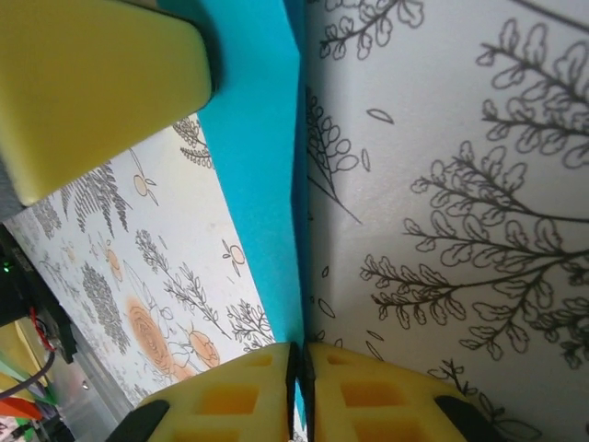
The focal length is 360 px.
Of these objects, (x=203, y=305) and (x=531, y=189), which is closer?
(x=531, y=189)

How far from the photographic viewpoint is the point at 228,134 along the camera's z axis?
80 mm

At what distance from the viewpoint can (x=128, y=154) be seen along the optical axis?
12.5 cm

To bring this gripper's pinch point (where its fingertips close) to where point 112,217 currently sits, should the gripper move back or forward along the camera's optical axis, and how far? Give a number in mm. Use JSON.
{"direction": "forward", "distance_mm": 63}

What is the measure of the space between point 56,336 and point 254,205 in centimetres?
35.4

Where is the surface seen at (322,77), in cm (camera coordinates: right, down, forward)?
(0.4, -2.5, 6.3)

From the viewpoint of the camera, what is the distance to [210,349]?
0.440 feet

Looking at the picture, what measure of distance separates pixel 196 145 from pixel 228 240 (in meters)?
0.027

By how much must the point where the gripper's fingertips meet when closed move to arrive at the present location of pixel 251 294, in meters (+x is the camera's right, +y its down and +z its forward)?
(-0.014, -0.015, 0.009)

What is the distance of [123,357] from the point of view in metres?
0.231

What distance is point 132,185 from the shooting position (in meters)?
0.132

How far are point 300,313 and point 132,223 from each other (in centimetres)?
9.1

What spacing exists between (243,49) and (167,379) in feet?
0.566

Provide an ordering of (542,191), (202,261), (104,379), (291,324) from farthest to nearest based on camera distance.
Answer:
(104,379), (202,261), (291,324), (542,191)

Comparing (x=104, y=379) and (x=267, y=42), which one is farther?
(x=104, y=379)

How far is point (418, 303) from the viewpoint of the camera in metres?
0.065

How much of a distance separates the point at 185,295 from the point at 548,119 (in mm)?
121

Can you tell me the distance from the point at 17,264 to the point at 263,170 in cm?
40.6

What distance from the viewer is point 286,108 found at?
0.067m

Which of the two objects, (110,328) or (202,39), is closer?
(202,39)

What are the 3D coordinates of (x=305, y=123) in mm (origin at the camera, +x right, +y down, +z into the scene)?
(1, -18, 68)

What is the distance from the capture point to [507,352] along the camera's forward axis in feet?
0.187

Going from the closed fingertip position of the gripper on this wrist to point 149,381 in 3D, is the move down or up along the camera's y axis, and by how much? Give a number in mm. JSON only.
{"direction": "down", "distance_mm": 58}

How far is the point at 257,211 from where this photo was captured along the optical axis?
84 mm

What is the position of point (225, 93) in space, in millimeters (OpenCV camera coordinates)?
(-15, -27, 75)

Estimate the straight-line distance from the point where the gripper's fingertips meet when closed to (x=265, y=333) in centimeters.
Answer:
1.5

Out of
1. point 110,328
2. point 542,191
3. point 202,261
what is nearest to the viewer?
point 542,191
